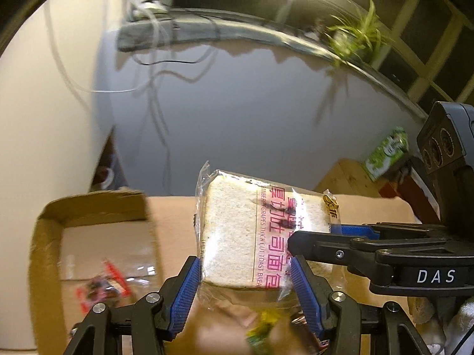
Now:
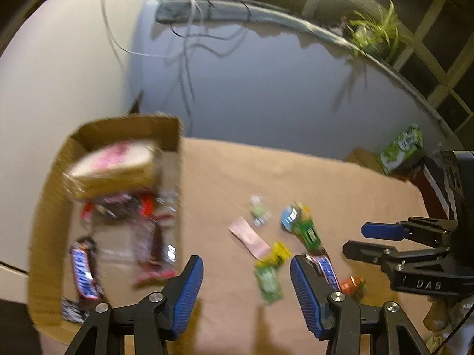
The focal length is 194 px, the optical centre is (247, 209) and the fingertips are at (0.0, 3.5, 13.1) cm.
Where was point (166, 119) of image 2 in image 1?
[130, 195]
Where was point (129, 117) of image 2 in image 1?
[93, 193]
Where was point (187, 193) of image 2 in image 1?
[166, 266]
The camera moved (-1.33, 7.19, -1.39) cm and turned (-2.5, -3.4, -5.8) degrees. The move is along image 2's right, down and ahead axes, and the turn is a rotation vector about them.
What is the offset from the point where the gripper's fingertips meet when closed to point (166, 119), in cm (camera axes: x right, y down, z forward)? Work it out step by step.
In image 1: (130, 195)
Lens distortion: too large to triangulate
Depth ≈ 20.1 cm
Right of the camera ≈ -9.7 cm
Down from the camera ≈ -10.8 cm
From the fingertips = (right, down, depth) − fingertips = (-9.7, -10.8, 20.1) − (0.0, 3.5, 13.1) = (-9.7, -14.3, 7.0) cm
Is that point where the fingertips would close? no
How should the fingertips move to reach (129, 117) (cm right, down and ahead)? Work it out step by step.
In image 1: (93, 193)
Lens distortion: too large to triangulate
Depth ≈ 18.8 cm
Right of the camera ≈ -14.7 cm
Down from the camera ≈ -11.4 cm
From the fingertips = (right, down, depth) − fingertips = (-14.7, -11.4, 18.8) − (0.0, 3.5, 13.1) = (-14.7, -14.9, 5.7) cm
Is that point where the fingertips would close? no
